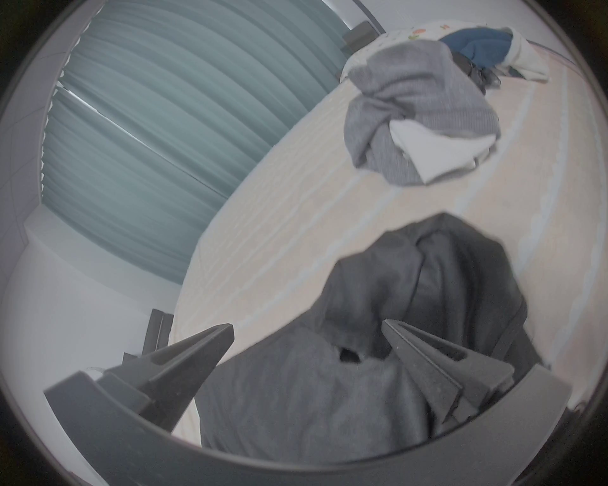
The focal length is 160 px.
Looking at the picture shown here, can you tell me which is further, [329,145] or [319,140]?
[319,140]

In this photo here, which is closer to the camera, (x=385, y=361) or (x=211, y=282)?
(x=385, y=361)

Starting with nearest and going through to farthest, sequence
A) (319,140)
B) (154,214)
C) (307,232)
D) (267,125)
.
(307,232), (319,140), (267,125), (154,214)

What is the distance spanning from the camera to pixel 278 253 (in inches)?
11.55

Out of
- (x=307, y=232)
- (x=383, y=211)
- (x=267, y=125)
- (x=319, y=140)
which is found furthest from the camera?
(x=267, y=125)

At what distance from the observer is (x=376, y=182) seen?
209 millimetres

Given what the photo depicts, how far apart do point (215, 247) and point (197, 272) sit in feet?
0.691

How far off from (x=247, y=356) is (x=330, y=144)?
0.467 m

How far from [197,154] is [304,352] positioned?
147.2cm

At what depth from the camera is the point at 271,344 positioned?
0.192m

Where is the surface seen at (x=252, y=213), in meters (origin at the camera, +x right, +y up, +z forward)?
(-0.163, 0.094, 0.505)

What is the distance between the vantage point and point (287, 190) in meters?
0.404

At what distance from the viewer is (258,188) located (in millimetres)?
606

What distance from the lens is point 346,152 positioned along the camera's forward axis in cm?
29.6

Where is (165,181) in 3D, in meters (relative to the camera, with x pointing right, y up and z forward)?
(-1.190, 0.534, 1.099)

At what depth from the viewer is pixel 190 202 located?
1.297 metres

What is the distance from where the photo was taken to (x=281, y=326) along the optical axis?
206 mm

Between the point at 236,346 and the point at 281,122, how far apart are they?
1349 mm

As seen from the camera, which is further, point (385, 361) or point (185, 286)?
point (185, 286)

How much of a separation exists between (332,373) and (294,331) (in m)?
0.067

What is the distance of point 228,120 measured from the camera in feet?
3.123

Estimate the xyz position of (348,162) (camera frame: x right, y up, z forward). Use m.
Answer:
(0.083, 0.149, 0.277)

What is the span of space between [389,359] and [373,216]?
15.2cm
